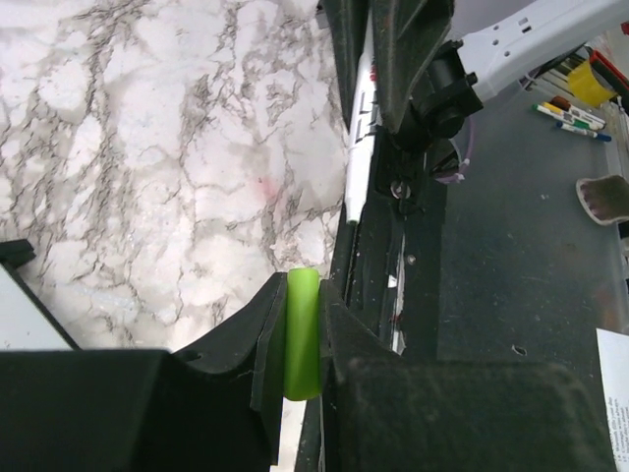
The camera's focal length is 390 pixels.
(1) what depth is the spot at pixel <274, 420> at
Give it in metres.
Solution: 0.105
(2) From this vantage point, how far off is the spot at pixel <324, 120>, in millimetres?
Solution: 526
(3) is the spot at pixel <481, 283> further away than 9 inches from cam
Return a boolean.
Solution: True
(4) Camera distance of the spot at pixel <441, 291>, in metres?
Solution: 0.501
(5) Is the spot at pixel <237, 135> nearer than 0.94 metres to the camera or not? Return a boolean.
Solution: True
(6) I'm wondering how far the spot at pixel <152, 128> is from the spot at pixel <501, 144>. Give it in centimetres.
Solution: 54.5
